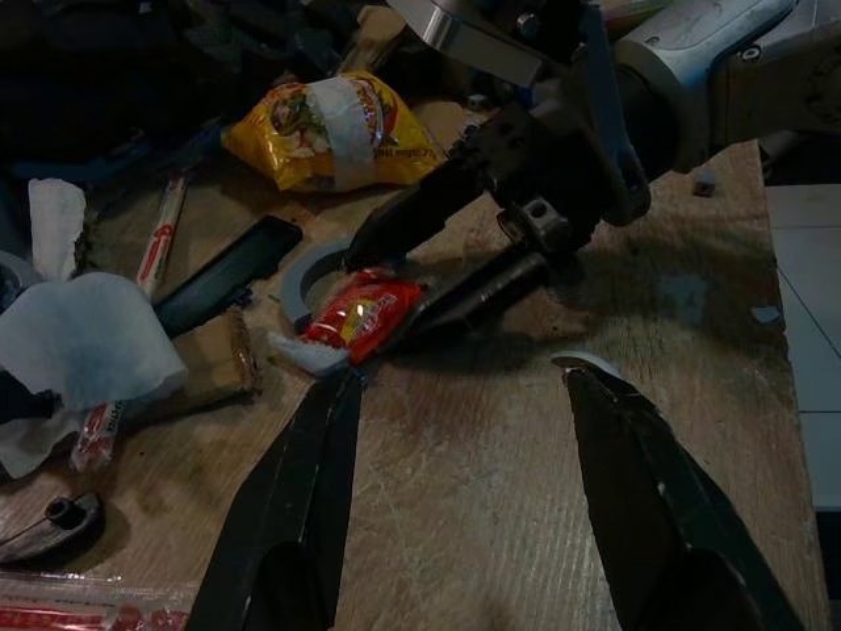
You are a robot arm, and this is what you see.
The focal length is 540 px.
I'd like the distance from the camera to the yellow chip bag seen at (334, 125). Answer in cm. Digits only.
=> 28.7
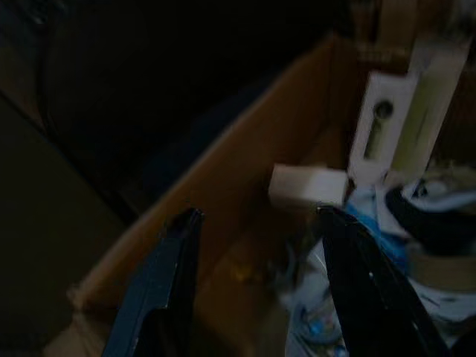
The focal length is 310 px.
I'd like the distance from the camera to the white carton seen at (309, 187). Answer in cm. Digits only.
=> 36.3
